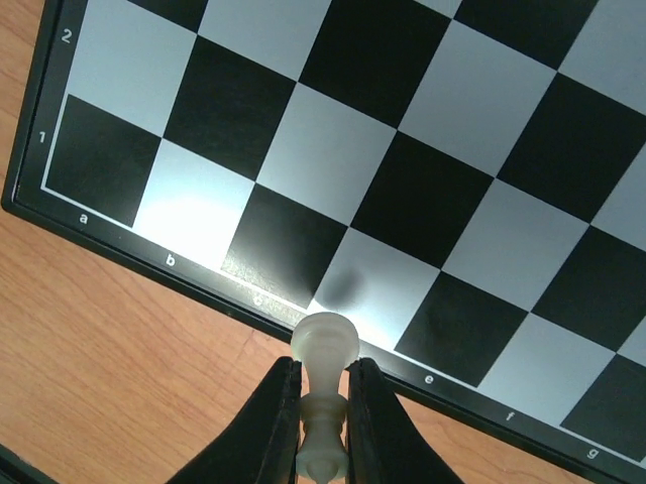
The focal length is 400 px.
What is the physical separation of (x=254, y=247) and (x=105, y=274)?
6.8 cm

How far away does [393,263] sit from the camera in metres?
0.123

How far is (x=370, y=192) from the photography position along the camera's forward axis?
0.386ft

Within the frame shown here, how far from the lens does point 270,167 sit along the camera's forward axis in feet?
0.390

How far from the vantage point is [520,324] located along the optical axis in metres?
0.124

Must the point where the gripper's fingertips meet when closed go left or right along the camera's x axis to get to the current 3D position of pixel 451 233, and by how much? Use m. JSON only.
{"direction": "right", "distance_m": 0.037}

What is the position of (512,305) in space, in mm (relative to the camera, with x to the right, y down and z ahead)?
(59, 20, 123)

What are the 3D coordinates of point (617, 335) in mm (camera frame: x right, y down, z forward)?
(93, 30, 123)

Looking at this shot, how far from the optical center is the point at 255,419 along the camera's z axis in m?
0.063

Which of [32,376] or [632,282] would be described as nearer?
[632,282]

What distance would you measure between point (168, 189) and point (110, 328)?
0.236 feet

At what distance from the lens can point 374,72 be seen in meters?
0.109

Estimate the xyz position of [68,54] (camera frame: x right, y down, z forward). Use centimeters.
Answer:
(-7.6, -5.5, 11.6)

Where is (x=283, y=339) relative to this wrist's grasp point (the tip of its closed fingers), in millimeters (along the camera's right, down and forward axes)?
(-15, 1, 38)

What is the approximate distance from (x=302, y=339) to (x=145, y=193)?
6.8 centimetres

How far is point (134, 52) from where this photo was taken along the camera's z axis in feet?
0.373

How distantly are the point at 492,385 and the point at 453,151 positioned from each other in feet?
0.258

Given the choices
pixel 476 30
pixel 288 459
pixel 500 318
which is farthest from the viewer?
pixel 500 318

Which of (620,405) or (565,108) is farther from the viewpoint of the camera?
(620,405)

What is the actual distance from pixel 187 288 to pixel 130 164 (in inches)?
1.71

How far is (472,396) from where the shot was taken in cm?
13.3

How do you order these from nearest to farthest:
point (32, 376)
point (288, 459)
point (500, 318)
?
point (288, 459) < point (500, 318) < point (32, 376)

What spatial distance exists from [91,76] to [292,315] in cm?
9.6

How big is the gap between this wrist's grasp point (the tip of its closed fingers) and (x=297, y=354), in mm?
13

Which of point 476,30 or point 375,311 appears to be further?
point 375,311

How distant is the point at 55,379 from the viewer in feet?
0.547

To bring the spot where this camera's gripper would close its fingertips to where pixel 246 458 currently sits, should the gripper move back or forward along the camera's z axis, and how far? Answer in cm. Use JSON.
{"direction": "back", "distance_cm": 4.2}
